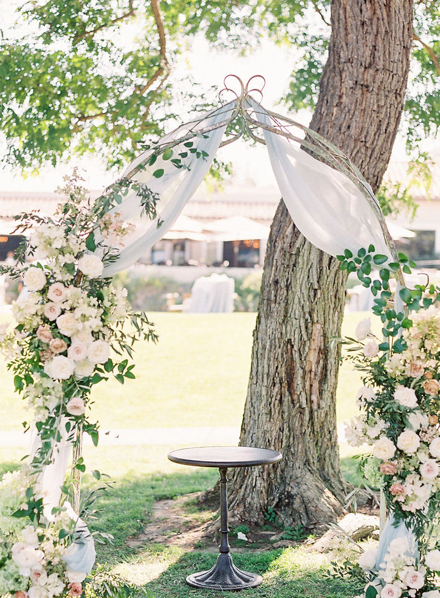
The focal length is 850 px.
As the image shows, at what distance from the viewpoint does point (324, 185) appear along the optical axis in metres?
4.46

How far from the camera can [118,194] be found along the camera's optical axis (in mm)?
4131

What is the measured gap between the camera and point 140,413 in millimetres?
11002

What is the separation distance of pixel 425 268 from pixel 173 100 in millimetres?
15605

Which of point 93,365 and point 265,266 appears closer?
point 93,365

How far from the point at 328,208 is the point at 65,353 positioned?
1.55 meters

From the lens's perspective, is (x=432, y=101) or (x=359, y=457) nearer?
(x=359, y=457)

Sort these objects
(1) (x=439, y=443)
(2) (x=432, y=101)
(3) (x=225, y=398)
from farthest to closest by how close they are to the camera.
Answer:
(3) (x=225, y=398), (2) (x=432, y=101), (1) (x=439, y=443)

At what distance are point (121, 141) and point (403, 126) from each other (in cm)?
283

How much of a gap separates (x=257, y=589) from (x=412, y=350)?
2.08m

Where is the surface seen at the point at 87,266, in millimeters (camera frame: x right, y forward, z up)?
(-593, 3818, 146)

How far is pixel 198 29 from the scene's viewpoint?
908cm

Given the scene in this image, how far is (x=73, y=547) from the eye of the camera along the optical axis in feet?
12.4

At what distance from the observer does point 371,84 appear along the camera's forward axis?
20.1 ft

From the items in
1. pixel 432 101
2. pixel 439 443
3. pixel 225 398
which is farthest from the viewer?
pixel 225 398

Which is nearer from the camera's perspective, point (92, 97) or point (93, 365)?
point (93, 365)

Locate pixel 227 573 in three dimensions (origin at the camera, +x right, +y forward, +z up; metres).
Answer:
(0.05, 5.17, -1.70)

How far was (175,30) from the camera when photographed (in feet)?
30.1

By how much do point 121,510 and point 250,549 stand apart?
1.52 m

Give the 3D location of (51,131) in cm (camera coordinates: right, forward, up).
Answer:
(-151, 769, 149)

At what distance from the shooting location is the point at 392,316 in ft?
12.7

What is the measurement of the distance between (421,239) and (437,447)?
22347mm

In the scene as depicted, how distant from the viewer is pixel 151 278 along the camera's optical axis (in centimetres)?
1953
